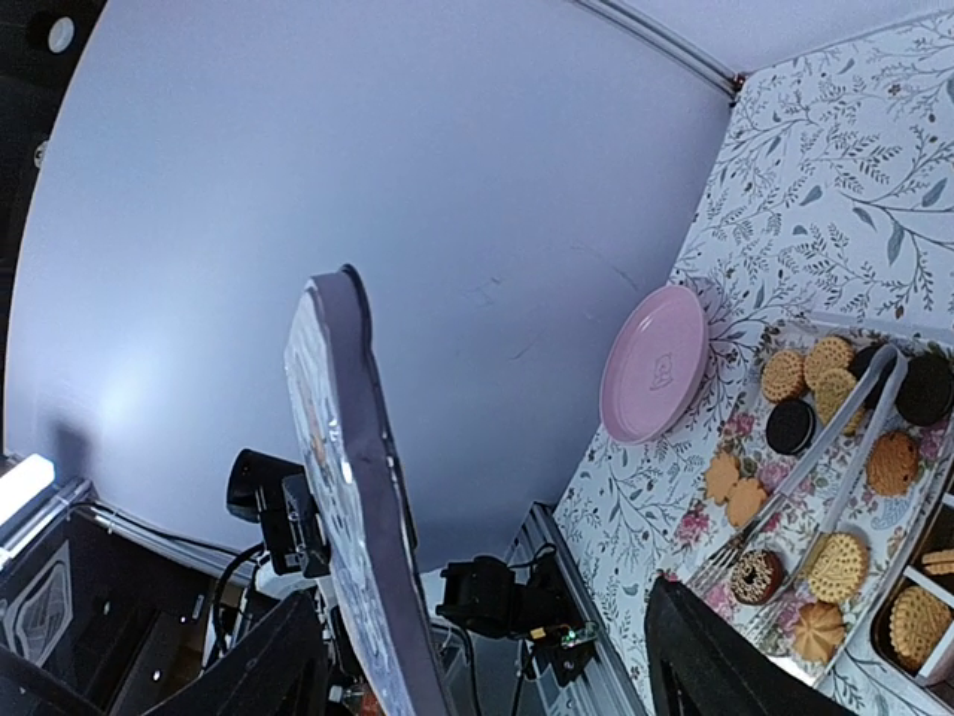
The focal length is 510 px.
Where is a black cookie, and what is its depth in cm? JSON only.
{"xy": [790, 428], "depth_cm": 34.6}
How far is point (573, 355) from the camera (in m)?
0.733
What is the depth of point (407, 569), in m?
0.112
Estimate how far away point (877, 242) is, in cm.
32.1
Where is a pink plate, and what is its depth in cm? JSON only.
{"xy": [653, 372], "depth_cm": 59.2}
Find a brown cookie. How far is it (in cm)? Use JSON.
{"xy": [892, 461], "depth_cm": 24.9}
